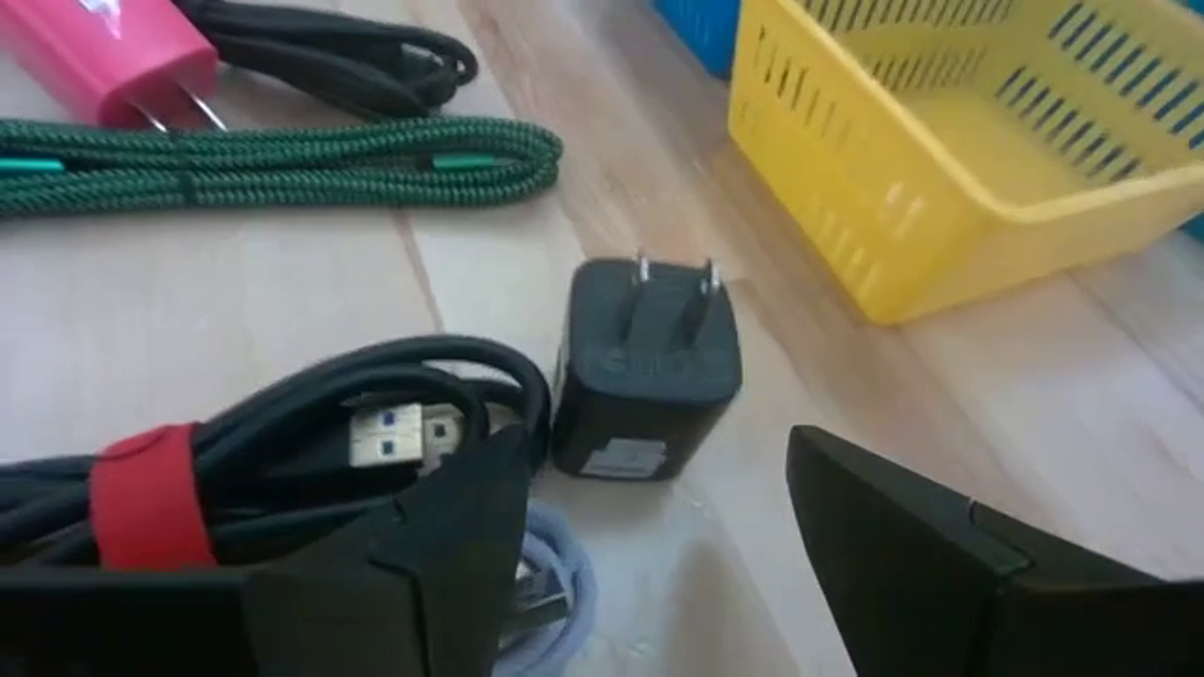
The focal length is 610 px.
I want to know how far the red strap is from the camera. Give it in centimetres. 9.8 centimeters
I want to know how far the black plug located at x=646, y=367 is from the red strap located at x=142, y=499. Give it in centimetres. 8.6 centimeters
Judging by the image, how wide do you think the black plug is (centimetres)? 3.5 centimeters
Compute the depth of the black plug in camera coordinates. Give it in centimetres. 11.3 centimeters
